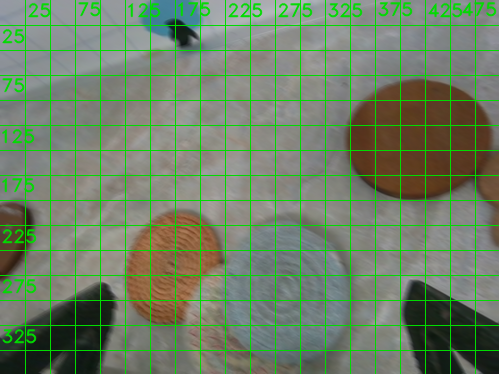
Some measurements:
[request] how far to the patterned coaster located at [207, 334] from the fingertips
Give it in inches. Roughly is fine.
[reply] 7
